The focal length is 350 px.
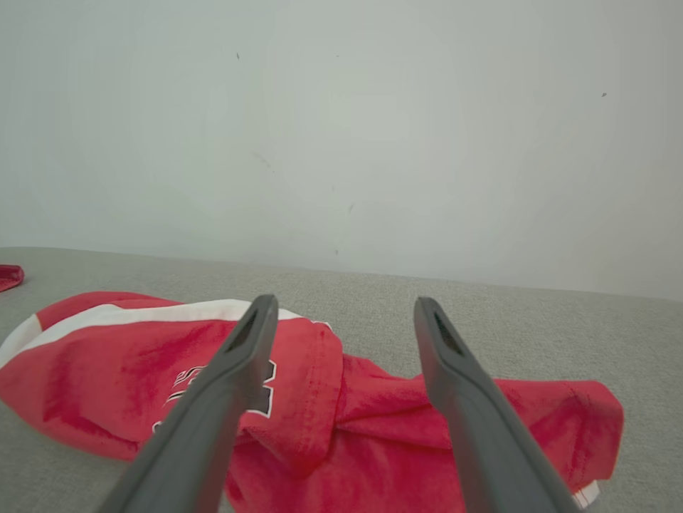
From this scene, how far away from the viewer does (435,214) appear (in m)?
0.61

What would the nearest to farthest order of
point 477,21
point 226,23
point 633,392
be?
point 633,392 < point 477,21 < point 226,23

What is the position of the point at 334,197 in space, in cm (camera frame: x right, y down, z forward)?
(-1.5, -10.5, 63.5)

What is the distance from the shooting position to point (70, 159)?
0.70 meters

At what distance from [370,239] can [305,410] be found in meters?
0.51

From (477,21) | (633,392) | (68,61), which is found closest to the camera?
(633,392)

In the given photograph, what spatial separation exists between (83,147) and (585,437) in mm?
864

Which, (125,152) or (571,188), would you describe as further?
(125,152)

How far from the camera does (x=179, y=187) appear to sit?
0.68 metres

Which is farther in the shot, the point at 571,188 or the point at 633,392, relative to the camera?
the point at 571,188

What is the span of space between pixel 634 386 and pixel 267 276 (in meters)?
0.35

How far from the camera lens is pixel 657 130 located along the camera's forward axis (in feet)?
1.64

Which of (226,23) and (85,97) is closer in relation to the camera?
(226,23)

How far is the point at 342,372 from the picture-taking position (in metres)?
0.18

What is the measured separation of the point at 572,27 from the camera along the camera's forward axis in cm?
47.3

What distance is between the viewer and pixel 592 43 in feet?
1.56

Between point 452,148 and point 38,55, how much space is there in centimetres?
74.2

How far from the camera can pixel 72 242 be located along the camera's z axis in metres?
0.79

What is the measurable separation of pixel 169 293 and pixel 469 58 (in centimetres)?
50.9

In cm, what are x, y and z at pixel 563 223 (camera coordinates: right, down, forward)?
(37.5, -5.7, 58.0)

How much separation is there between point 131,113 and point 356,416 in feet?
2.27

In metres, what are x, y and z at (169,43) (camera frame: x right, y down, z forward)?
(-0.277, -0.342, 0.580)

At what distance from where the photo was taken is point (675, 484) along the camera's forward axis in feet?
0.56
